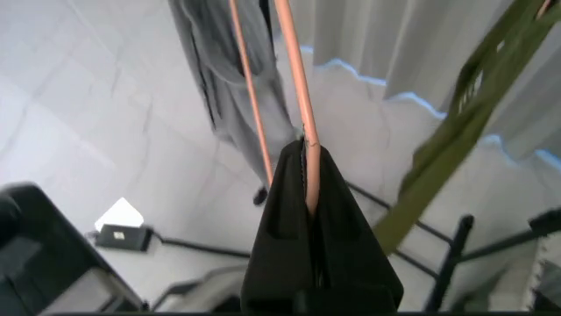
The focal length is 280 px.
the spot at (162, 117) camera range: 4.9 feet
the spot at (321, 35) ↔ the spot at (162, 117) distance: 3.0 feet
the spot at (145, 26) distance from lens: 6.2 feet
